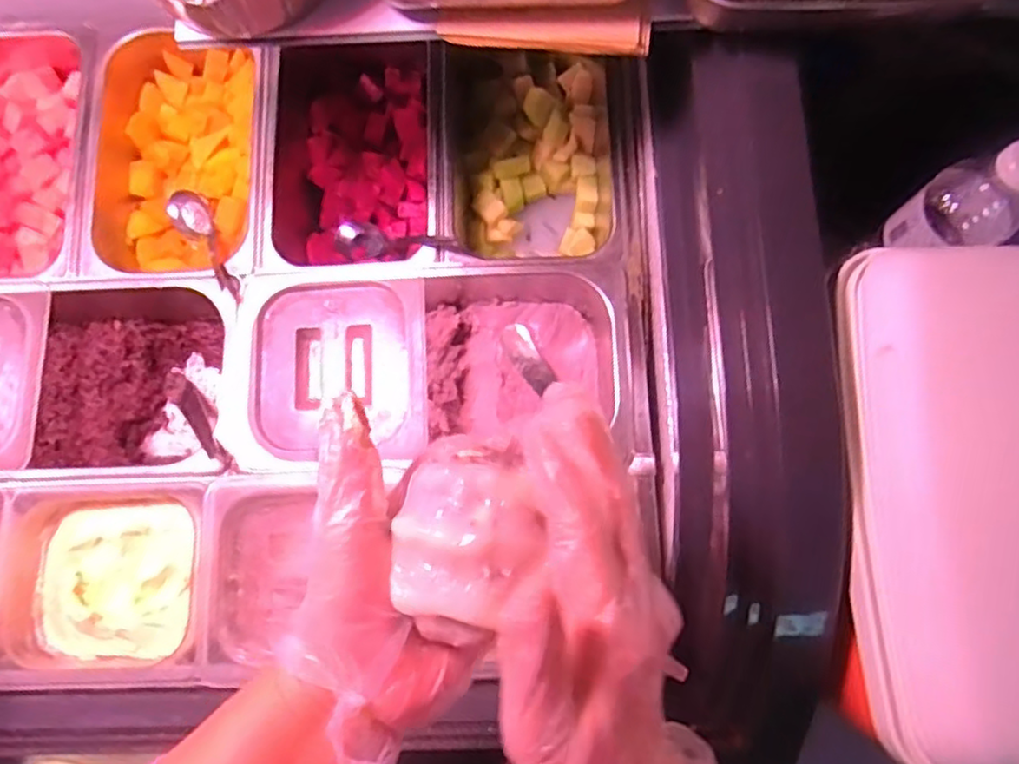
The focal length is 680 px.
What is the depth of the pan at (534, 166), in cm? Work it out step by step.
Endpoints: (532, 52), (532, 256)
True span: about 19.6 cm
Span in pixels = 256 - 52 = 204 px
Depth = focal length * true span / span in pixels = 680 * 19.6 / 204 = 65.3 cm
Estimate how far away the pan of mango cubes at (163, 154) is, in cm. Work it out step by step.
Endpoints: (167, 32), (153, 272)
True span: about 23.4 cm
Span in pixels = sqrt((167 - 153)^2 + (272 - 32)^2) = 240 px
Depth = focal length * true span / span in pixels = 680 * 23.4 / 240 = 66.3 cm
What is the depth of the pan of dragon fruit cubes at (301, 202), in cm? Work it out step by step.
Endpoints: (422, 43), (287, 263)
True span: about 24.8 cm
Span in pixels = sqrt((422 - 287)^2 + (263 - 43)^2) = 258 px
Depth = focal length * true span / span in pixels = 680 * 24.8 / 258 = 65.4 cm
